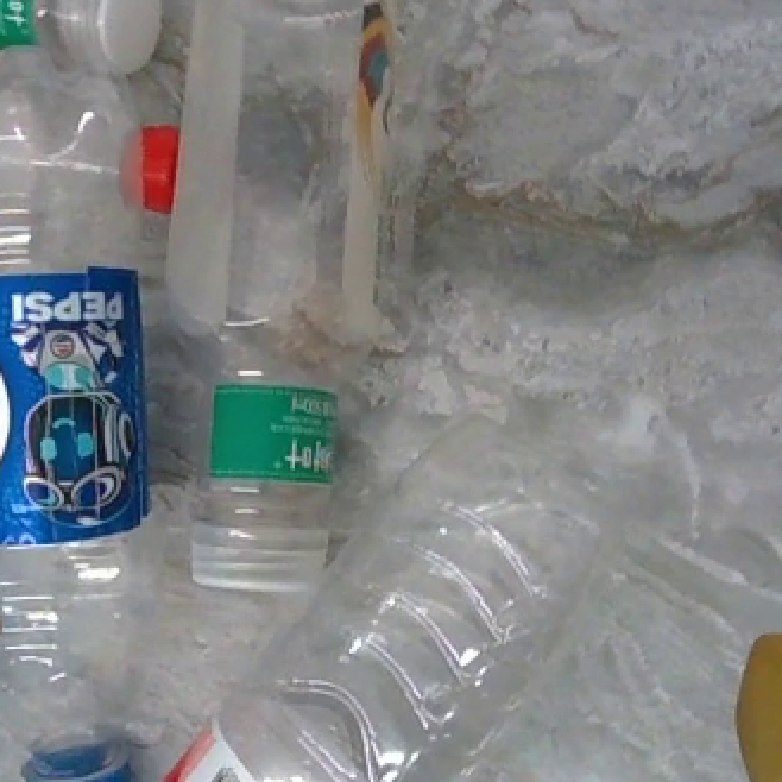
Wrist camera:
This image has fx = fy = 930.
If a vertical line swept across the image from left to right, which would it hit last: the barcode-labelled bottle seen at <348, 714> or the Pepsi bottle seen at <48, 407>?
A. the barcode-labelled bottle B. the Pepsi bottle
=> A. the barcode-labelled bottle
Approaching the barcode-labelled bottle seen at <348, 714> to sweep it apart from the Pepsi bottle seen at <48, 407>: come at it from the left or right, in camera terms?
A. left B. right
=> A. left
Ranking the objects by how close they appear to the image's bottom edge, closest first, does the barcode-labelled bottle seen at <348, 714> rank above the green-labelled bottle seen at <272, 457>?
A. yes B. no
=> A. yes
